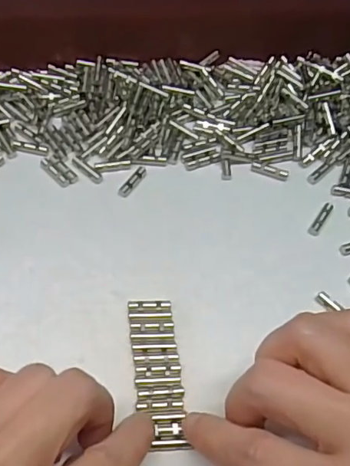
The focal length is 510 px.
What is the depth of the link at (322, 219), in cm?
26.3
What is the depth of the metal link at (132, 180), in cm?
27.2
